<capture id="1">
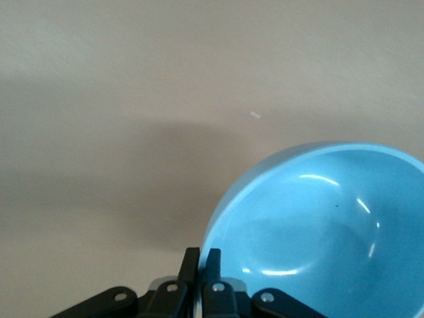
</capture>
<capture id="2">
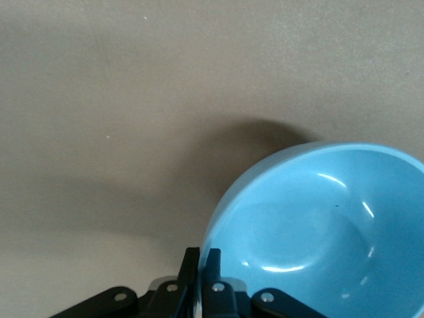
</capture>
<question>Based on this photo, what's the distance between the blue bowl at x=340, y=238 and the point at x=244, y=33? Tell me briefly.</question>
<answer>Around 0.14 m, point to point.</answer>
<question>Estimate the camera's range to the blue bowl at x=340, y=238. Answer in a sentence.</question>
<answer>The camera is 0.19 m from the blue bowl at x=340, y=238.</answer>
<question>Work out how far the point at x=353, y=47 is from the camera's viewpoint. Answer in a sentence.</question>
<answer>It's 0.17 m away.</answer>
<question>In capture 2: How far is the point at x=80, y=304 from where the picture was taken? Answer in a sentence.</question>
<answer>I'd estimate 0.11 m.</answer>
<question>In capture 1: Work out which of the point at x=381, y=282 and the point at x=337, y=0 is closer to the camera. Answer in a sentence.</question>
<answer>The point at x=381, y=282 is closest.</answer>
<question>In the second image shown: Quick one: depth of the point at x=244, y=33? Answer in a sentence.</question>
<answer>I'd say 0.16 m.</answer>
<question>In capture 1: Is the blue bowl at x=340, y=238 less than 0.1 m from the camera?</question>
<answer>No.</answer>
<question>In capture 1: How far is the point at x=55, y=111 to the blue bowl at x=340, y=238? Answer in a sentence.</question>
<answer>That's roughly 0.26 m.</answer>
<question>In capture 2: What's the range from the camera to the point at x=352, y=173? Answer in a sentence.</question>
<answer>The depth is 0.17 m.</answer>
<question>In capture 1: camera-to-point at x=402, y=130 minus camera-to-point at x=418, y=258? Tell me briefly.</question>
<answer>0.14 m.</answer>
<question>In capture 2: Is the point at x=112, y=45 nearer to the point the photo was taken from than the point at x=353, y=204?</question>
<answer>Yes.</answer>
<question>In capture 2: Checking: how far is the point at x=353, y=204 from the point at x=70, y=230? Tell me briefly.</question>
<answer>Around 0.18 m, point to point.</answer>
